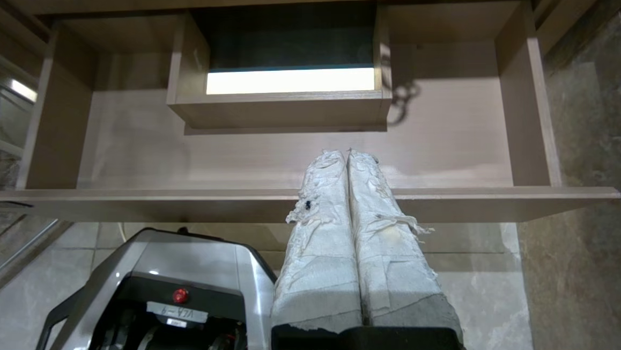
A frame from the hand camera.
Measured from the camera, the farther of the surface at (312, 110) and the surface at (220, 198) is the surface at (312, 110).
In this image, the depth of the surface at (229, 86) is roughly 81.8 cm.
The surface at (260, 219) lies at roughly 64.4 cm from the camera.
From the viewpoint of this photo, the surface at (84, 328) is 68.3 cm away.
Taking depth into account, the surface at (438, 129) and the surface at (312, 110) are 27.1 cm apart.
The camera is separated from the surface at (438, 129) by 72.5 cm.
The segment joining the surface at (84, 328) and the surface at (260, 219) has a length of 42.4 cm.
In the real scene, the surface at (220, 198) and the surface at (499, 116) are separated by 58.9 cm, point to point.
